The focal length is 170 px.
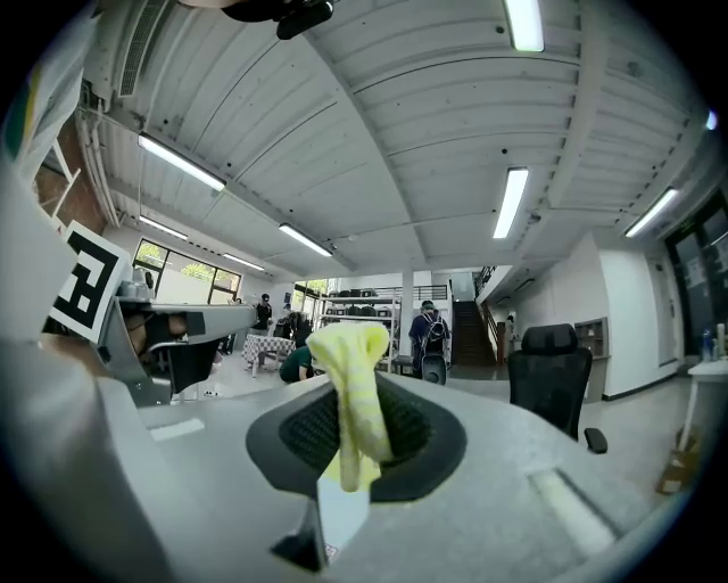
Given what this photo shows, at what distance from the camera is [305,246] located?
3.672 meters

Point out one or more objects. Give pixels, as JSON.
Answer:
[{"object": "cloth", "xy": [355, 392]}]

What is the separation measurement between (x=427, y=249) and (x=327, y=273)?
278.6cm

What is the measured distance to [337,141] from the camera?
1.422m

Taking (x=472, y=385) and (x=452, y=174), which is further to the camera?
(x=472, y=385)

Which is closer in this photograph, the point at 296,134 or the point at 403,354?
the point at 296,134

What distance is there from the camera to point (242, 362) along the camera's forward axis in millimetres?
3429

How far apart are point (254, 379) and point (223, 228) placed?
3105 millimetres

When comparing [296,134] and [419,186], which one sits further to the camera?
[419,186]

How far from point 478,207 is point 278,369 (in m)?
4.872

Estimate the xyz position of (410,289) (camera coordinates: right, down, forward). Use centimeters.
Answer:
(112.8, 7.6, 366.9)

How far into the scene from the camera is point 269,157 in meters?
1.584

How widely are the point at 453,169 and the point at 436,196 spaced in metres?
0.462

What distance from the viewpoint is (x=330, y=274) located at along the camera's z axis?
482.7 centimetres

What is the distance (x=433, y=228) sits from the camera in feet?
8.685

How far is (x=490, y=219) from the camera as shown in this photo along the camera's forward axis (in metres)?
2.148

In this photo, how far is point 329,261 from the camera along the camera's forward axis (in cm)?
434.8

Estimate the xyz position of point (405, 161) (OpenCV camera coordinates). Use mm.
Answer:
(501, -1332, 1563)
